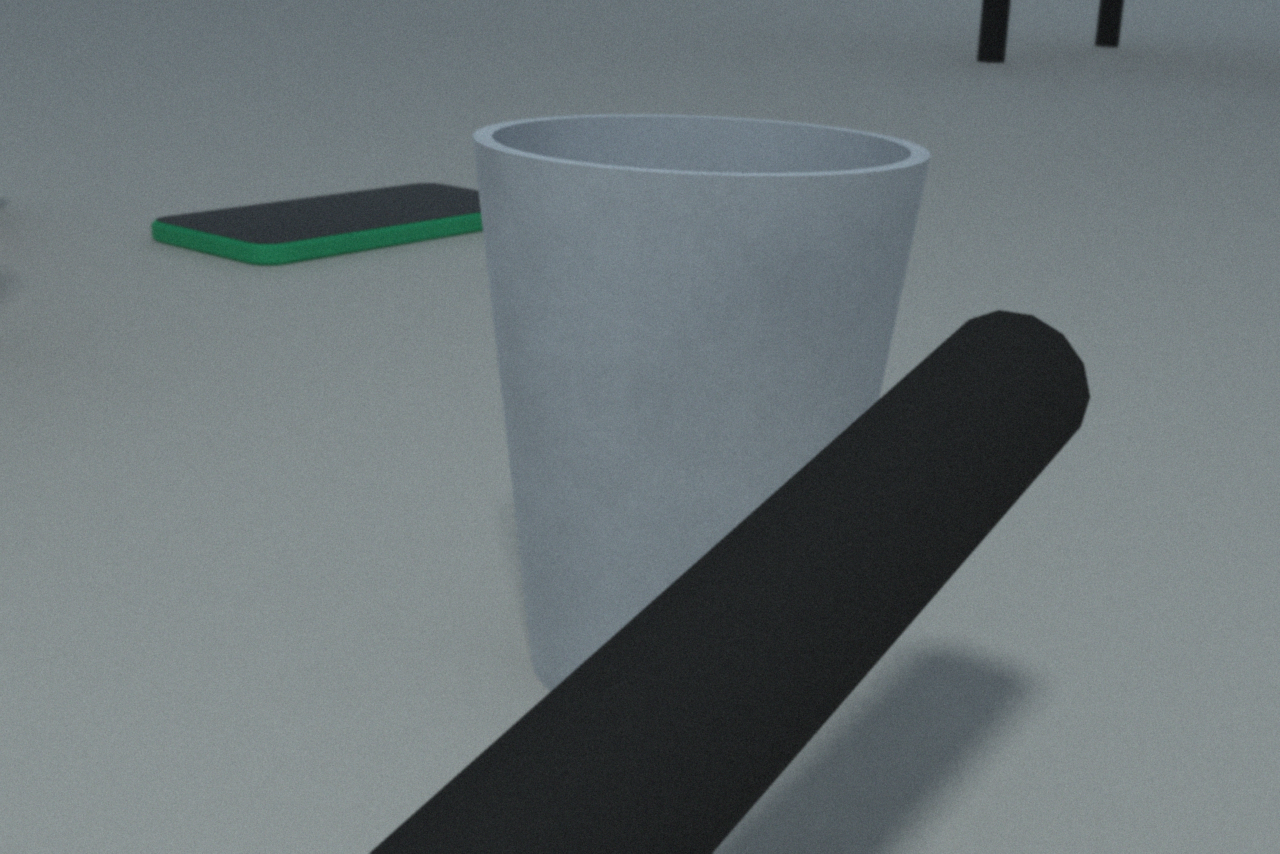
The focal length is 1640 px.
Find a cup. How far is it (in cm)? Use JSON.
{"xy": [676, 336], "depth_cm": 24.0}
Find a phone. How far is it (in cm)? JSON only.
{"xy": [325, 224], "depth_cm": 63.6}
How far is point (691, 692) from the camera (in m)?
0.154
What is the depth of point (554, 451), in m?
0.257
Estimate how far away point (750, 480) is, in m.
0.250
